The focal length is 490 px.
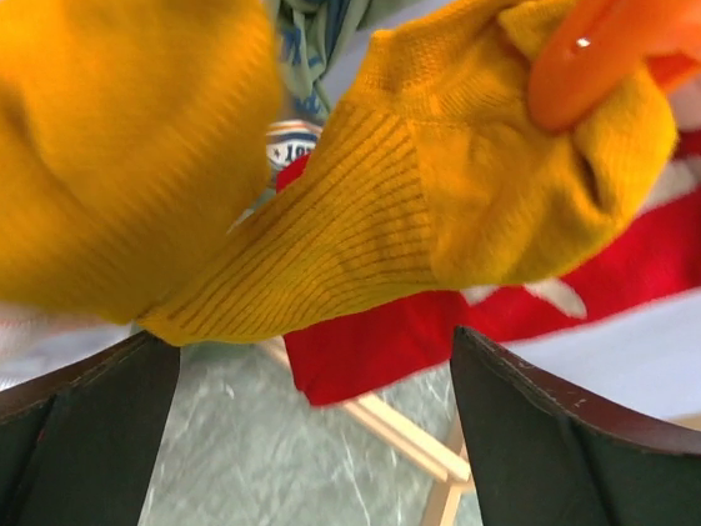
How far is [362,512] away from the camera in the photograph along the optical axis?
0.378m

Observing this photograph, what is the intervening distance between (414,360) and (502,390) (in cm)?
11.0

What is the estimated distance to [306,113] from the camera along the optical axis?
0.383 meters

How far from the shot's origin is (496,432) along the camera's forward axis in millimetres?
108

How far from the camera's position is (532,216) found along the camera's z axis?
95 millimetres

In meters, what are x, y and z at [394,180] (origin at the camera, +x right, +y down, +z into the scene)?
(0.009, -0.017, 0.101)

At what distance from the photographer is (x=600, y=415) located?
0.081 metres

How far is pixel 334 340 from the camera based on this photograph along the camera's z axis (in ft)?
0.802

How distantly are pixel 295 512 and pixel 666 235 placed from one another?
12.42 inches

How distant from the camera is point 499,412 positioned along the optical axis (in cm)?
10.6

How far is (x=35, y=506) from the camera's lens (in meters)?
0.076

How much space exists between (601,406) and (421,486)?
36.9 cm

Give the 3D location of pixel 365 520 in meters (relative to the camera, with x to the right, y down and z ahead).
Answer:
(0.012, 0.202, 0.376)

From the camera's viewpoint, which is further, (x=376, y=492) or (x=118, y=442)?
(x=376, y=492)

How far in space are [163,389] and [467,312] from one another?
11.0 cm

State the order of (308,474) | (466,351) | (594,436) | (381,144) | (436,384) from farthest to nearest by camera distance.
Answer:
(436,384) > (308,474) > (466,351) > (381,144) > (594,436)

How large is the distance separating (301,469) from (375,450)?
71 millimetres

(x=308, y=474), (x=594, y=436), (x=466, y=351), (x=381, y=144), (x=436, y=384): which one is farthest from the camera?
(x=436, y=384)

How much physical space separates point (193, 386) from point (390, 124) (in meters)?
0.307

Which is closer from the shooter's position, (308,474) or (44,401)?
(44,401)

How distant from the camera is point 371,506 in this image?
0.384 metres

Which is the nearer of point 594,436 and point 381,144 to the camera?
point 594,436

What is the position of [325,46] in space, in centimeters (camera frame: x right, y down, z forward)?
(-1.9, -16.1, 36.6)
